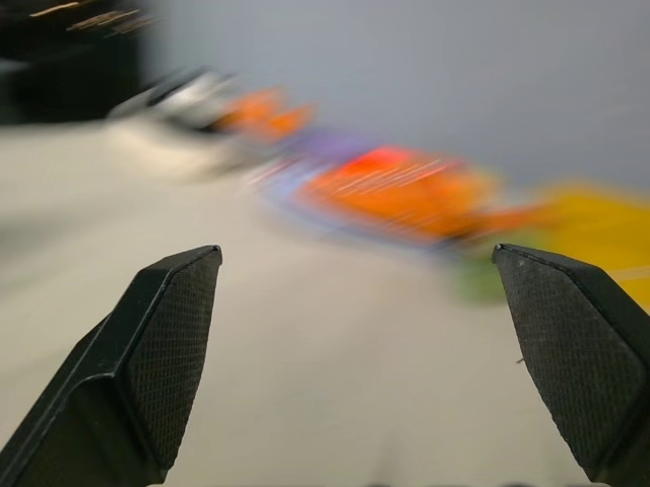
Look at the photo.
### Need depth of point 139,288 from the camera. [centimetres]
Maybe 7 centimetres.

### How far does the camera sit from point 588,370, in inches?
I'd say 3 inches.

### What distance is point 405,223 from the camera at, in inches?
I'd say 14 inches.

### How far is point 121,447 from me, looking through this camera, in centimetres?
6 centimetres.

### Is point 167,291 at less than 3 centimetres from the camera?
No.

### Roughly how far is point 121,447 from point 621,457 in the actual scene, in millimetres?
Roughly 77 millimetres.

